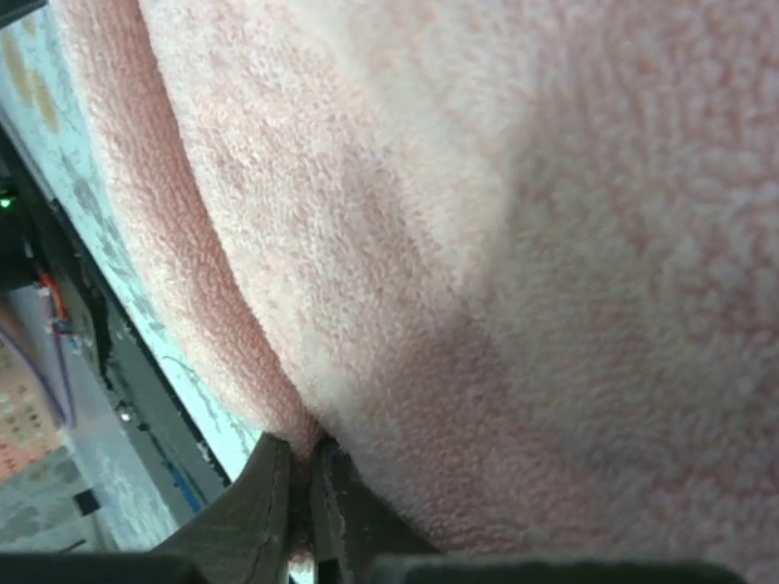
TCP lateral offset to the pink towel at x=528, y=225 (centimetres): 2.7 to the right
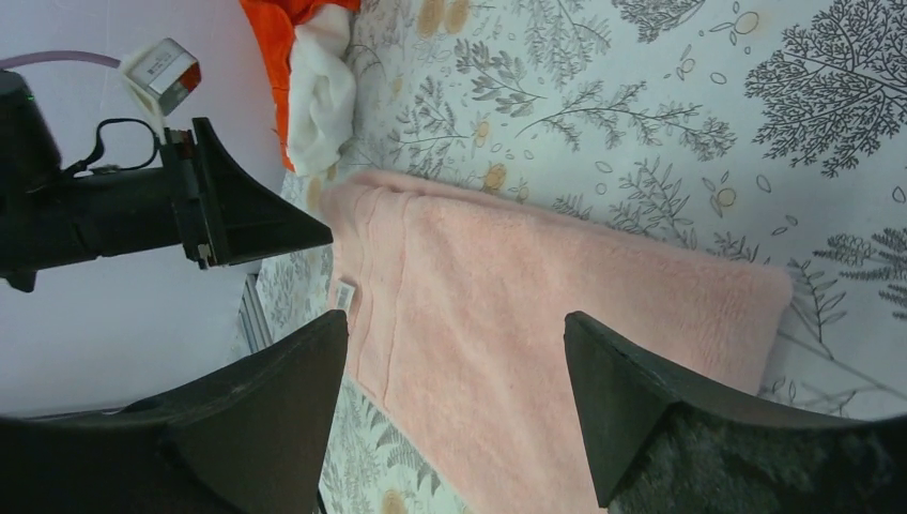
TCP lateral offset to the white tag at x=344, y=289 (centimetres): 10.4 to the left
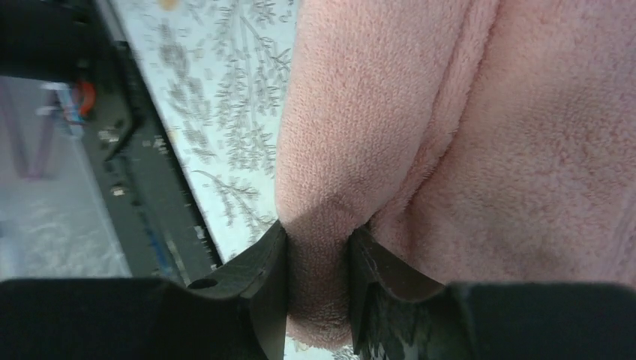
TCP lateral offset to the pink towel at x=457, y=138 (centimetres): 5.1 to the right
